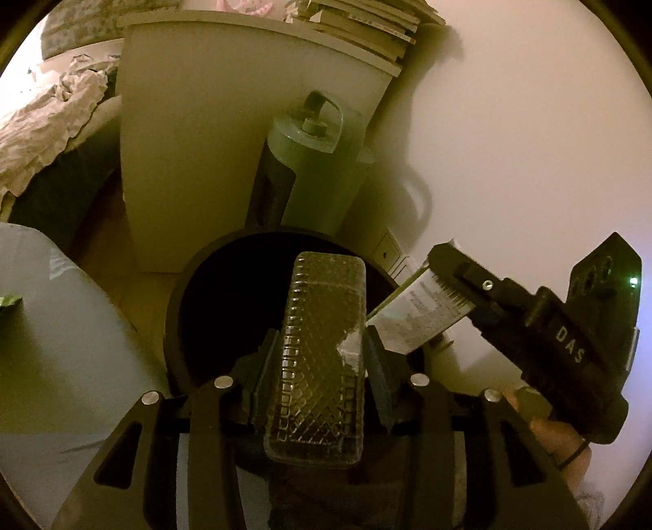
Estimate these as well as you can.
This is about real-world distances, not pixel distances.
Prompt: Measure the straight-line distance from pixel (207, 172) to pixel (249, 66). Roughly is fine.
Response: 257 mm

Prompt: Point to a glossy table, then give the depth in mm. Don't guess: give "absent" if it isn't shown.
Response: absent

Prompt: Is pixel (170, 140) set back farther from the camera than the grey-green canister? Answer yes or no. Don't guess: give "absent" if it isn't shown.
Response: yes

Prompt: Point to a white cabinet, then give the depth in mm. Don't guess: give "absent" if it isn't shown.
Response: (195, 135), 420 mm

Prompt: Estimate the distance from the camera to pixel (425, 135). Roughly is fine.
Response: 404 mm

